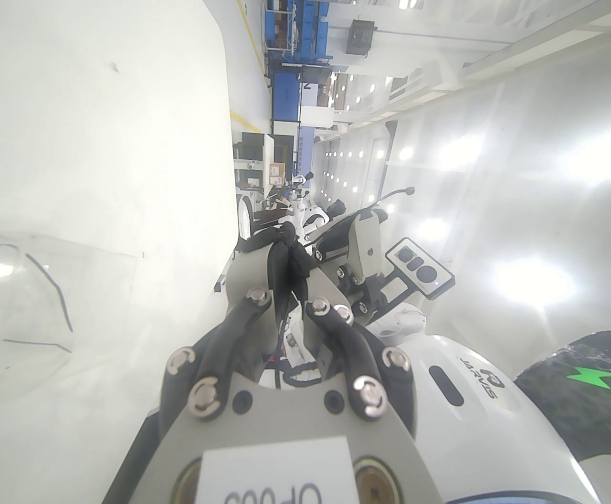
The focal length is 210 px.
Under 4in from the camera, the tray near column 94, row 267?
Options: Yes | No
No

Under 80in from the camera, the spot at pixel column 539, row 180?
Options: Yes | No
No

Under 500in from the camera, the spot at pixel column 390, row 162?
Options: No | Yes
Yes

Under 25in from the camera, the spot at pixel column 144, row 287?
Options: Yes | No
Yes

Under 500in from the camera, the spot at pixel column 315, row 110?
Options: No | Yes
Yes

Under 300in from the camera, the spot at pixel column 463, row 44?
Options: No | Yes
Yes

